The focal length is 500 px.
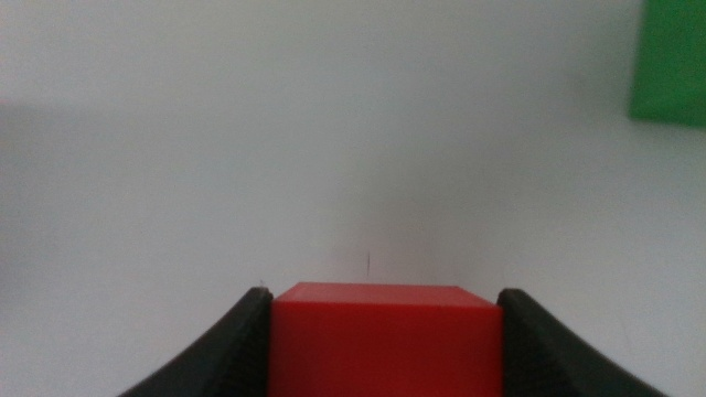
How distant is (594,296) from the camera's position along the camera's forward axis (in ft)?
0.61

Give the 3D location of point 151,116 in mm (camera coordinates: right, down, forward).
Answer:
(-70, -31, 180)

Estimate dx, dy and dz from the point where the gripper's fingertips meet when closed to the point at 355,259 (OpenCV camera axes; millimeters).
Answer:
(-4, -11, 63)

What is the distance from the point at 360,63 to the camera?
18.6cm

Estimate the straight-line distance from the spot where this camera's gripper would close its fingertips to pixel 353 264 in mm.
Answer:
64

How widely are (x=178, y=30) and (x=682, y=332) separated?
218 mm

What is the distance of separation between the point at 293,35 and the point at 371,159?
0.177ft

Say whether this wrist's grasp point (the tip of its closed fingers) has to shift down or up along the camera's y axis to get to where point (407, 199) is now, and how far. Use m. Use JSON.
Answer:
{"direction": "up", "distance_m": 0.033}

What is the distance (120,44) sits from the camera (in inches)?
7.13

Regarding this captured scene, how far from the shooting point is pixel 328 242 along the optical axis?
0.597 feet

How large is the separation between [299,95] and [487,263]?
0.305 ft

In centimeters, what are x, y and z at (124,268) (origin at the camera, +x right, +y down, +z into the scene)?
(-7.8, 2.4, 17.7)

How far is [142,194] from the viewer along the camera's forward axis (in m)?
0.18

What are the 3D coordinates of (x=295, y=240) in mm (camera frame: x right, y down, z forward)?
(-18, 15, 181)

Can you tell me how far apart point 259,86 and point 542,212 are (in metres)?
0.11

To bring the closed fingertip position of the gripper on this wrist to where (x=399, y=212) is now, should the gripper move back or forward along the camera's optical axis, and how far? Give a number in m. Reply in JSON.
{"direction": "forward", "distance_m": 0.065}

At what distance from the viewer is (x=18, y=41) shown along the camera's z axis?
0.18 m

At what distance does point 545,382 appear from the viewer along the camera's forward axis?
0.09 metres

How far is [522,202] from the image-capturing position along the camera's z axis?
0.19 metres

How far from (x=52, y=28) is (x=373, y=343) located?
6.40 inches

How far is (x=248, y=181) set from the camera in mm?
181

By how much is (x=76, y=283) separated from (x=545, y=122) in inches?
7.06
